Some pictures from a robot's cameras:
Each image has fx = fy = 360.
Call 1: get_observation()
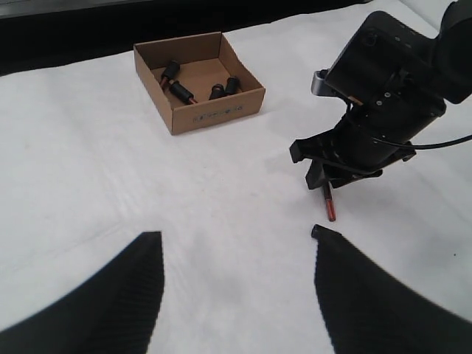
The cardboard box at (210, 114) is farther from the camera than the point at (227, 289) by 4.6 in.
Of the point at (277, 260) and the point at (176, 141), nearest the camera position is the point at (277, 260).
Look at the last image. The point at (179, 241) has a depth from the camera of 16.9 in.
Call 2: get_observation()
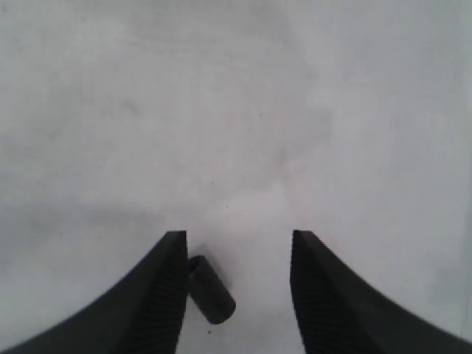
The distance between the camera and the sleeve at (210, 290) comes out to 7.3 in.
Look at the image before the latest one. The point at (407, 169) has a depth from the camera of 22.2 in.
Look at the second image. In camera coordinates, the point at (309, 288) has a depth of 3.8 in.
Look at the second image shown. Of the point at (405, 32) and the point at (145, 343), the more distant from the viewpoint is the point at (405, 32).
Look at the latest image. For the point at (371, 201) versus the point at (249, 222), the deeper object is the point at (371, 201).
